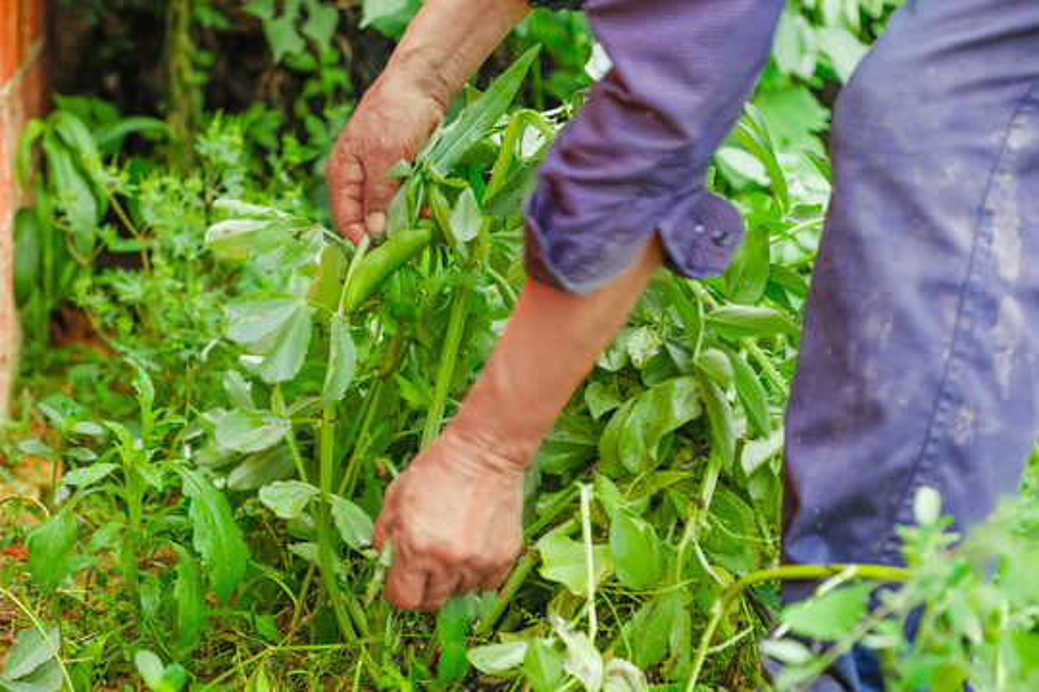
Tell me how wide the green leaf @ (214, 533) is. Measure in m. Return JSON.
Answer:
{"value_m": 0.03}
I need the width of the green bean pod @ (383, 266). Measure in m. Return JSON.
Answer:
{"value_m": 0.02}
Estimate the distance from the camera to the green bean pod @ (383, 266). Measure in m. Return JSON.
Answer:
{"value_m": 1.21}
